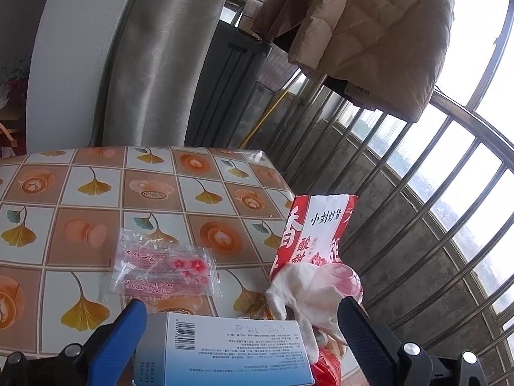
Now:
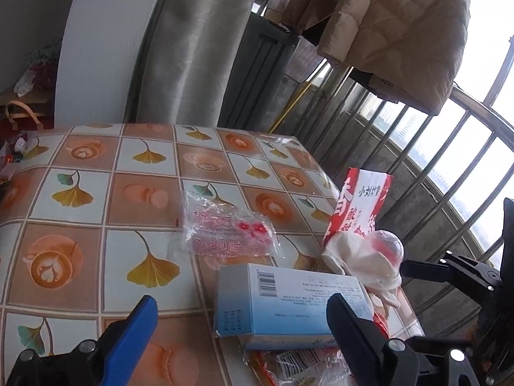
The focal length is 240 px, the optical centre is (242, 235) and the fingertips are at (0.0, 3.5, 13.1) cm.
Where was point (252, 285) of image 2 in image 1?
[168, 337]
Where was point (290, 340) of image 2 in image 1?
out of view
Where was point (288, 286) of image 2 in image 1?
[210, 338]
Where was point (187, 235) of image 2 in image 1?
[118, 276]
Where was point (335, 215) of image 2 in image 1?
[282, 247]
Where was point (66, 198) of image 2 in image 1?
[12, 237]
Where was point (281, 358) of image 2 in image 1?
out of view
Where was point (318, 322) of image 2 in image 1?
[240, 377]
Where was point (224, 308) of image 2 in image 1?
[140, 358]
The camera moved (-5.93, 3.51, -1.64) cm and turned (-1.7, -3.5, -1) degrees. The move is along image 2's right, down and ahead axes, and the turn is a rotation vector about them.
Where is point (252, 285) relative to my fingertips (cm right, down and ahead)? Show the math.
In image 1: (168, 337)
Lens distortion: too large to triangulate
Depth by eye ≈ 20.0 cm
Right of the camera = (x - centre x) · depth / focal length = (252 - 242) · 20.0 / 240 = 0.8 cm
Down from the camera = (y - centre y) · depth / focal length = (285 - 235) · 20.0 / 240 = 4.2 cm
Offset = (right, down, depth) - fingertips = (0.8, 4.2, 20.0) - (0.0, 3.5, 13.1) = (0.8, 0.7, 6.9) cm
Between the fingers? no
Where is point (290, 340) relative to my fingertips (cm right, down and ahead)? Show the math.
In image 1: out of view, so can't triangulate
Depth by eye ≈ 18.0 cm
Right of the camera ≈ 4.0 cm
Down from the camera ≈ 8.6 cm
Offset = (right, down, depth) - fingertips = (4.0, 8.6, 18.0) - (0.0, 3.5, 13.1) = (4.0, 5.1, 4.9) cm
Between the fingers? no
